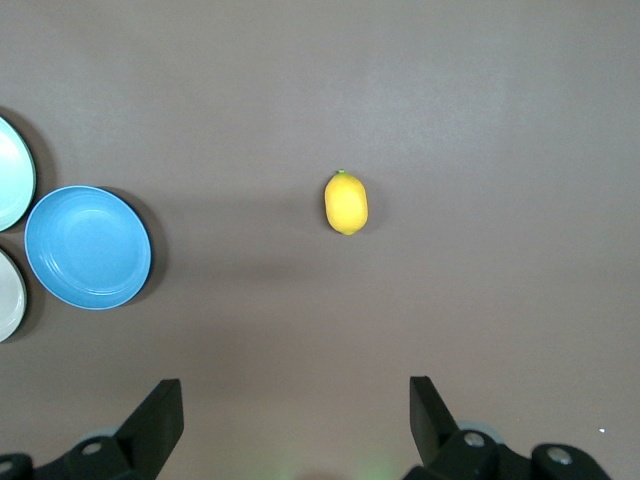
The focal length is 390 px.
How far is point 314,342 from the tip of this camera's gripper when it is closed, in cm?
48.3

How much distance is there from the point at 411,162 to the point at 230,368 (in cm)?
44.5

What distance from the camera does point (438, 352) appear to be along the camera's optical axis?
0.629m

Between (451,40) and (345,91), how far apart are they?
0.160m

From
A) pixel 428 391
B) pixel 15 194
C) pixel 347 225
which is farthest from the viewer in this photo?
pixel 15 194

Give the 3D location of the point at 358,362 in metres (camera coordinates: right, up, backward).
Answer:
(0.060, -0.200, -0.639)

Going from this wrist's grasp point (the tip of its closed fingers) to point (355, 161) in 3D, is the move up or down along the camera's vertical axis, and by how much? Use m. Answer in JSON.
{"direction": "up", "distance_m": 0.178}

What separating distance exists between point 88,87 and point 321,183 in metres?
0.372

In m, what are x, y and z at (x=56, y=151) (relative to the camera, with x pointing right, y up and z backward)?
(-0.407, 0.138, -0.587)

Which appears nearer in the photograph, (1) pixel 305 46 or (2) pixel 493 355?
(1) pixel 305 46

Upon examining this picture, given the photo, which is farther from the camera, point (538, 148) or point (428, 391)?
point (538, 148)

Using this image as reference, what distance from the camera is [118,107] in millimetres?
571

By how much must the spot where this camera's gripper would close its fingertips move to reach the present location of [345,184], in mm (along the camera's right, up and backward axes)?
(43, 138, -368)

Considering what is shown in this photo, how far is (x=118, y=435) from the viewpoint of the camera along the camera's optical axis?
0.115 metres

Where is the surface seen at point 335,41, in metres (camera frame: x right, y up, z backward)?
(0.018, 0.280, -0.539)

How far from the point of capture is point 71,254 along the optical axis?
0.610 meters

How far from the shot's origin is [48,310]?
645 millimetres

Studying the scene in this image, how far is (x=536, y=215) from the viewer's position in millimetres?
576

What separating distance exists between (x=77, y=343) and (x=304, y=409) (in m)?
0.404

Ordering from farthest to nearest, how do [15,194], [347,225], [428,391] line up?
[15,194] → [347,225] → [428,391]

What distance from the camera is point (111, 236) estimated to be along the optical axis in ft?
1.969

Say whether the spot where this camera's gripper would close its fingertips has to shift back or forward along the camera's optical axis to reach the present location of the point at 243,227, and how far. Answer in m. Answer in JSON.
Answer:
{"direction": "forward", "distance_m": 0.437}

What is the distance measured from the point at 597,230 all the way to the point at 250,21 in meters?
0.593

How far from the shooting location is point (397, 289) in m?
0.610

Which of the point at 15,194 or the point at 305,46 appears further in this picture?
the point at 15,194

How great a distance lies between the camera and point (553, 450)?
0.098 meters

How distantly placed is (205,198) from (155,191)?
79 millimetres
